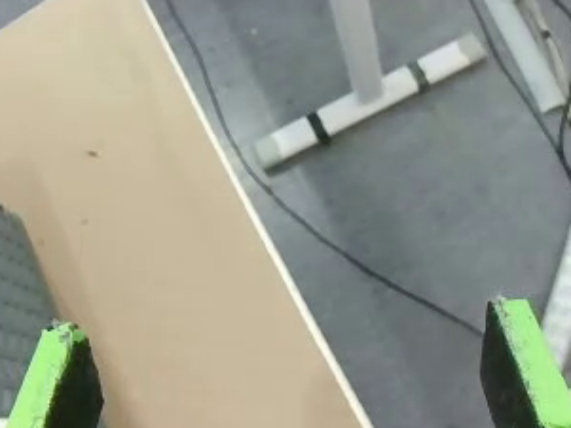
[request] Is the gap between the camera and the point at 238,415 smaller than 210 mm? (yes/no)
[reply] No
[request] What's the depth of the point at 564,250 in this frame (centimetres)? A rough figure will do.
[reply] The depth is 126 cm.
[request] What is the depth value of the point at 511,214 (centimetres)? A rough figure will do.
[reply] Maybe 133 cm.
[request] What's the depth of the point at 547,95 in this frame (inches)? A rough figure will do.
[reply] About 55 in from the camera.
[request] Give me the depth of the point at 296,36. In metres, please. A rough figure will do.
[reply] Approximately 1.54 m.
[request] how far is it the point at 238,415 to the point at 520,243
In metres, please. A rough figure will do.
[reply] Around 1.03 m, point to point.
